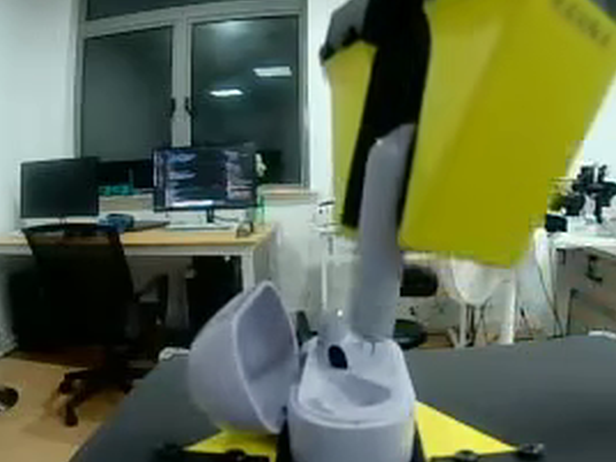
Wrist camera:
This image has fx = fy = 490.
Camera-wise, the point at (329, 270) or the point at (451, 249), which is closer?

the point at (451, 249)

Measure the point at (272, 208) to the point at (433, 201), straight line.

2.77 m

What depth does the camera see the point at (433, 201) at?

0.06 m

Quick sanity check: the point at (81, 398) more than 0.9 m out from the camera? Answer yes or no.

yes

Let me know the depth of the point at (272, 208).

2.82 m

